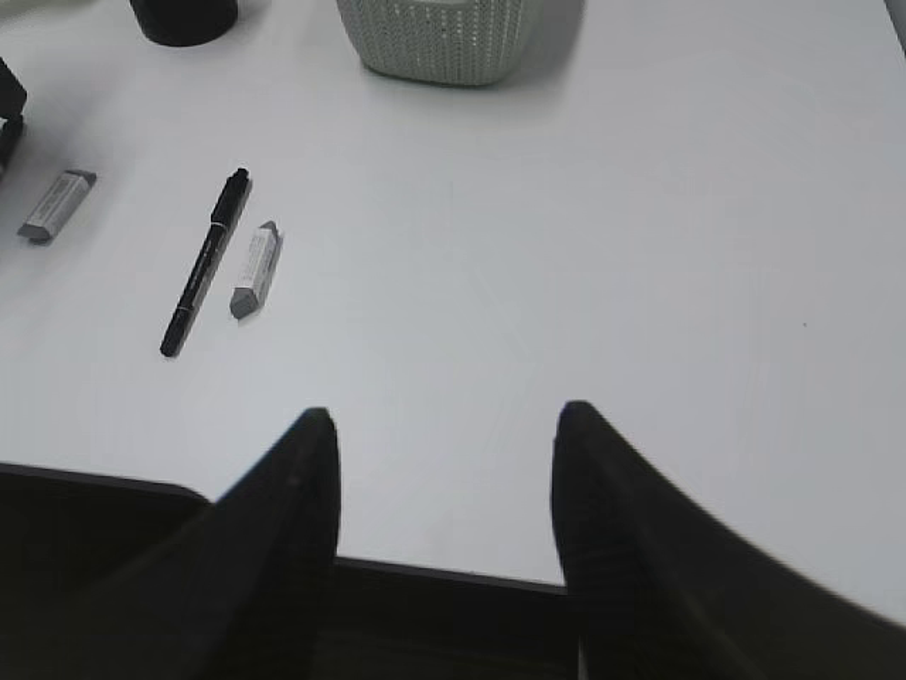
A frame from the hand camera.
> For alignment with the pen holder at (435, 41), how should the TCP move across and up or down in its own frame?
The alignment correction needed for the pen holder at (435, 41) in the end effector's frame is 0.1cm left and 4.5cm up.
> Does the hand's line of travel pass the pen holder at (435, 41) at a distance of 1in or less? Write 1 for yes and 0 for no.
0
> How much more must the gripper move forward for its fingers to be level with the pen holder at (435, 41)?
Projected onto the approach axis, the distance from the fingertips to the pen holder at (435, 41) comes to 40.6cm.
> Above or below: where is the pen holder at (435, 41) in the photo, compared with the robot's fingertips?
The pen holder at (435, 41) appears above the robot's fingertips in the photo.
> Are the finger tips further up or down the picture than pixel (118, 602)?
The finger tips are further up in the picture.
